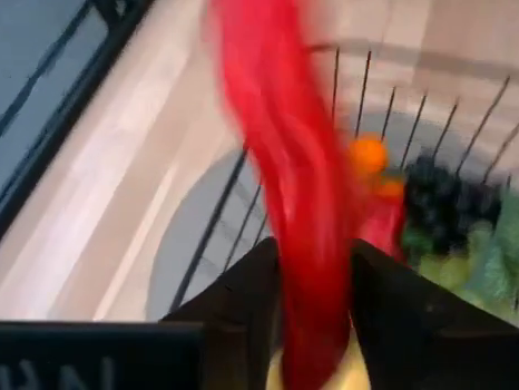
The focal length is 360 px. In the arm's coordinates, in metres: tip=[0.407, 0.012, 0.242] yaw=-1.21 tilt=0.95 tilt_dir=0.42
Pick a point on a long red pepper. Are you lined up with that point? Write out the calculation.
Long red pepper: pixel (290, 201)
Going straight down, the gripper lands at: (315, 255)
Error right in the image ≈ -0.006 m
Error up in the image ≈ 0.007 m
Image right, in the arm's axes = (cos(yaw), sin(yaw)) = (cos(-1.21), sin(-1.21)) = (0.353, -0.936)
Image up, in the arm's axes = (-sin(yaw), cos(yaw)) = (0.936, 0.353)
Move = error right · image right + error up · image up = -0.006 · (0.353, -0.936) + 0.007 · (0.936, 0.353) = (0.004, 0.008) m
New position = tip + move = (0.407, 0.012) + (0.004, 0.008) = (0.411, 0.020) m
Distance to move = √(0.004² + 0.008²) = 0.009 m
Lined up (within 0.02 m)? 0.009 < 0.02, so yes
